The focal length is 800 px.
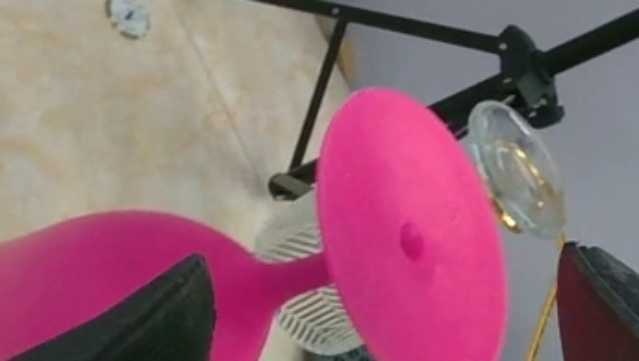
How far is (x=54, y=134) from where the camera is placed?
55.8 cm

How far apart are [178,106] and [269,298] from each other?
1.499ft

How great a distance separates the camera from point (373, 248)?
0.18m

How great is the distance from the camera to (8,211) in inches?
20.13

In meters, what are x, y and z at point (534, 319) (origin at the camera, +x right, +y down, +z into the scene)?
(0.249, 0.160, 0.911)

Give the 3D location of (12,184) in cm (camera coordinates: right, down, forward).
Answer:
(-19.1, 0.2, 51.9)

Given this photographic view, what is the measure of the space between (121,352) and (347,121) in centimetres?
9.4

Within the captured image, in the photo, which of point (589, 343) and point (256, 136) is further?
point (256, 136)

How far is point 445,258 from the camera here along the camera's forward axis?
0.652ft

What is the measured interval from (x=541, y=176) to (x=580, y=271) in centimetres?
17.8

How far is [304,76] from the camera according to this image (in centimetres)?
81.9

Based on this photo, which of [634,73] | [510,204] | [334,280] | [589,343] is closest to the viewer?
[589,343]

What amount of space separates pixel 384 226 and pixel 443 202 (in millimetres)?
29

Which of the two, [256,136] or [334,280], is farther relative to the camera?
[256,136]

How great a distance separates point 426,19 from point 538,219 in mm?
632

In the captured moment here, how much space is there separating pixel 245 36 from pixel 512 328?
0.46 m

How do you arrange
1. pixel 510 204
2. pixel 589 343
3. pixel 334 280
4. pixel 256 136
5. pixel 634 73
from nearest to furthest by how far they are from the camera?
1. pixel 589 343
2. pixel 334 280
3. pixel 510 204
4. pixel 256 136
5. pixel 634 73

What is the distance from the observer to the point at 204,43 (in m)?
0.72

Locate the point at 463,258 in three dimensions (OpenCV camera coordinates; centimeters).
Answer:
(3.8, 2.0, 20.6)

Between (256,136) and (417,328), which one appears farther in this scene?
(256,136)

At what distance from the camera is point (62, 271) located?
232 millimetres

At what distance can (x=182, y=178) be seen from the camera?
636mm

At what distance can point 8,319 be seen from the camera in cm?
23.6
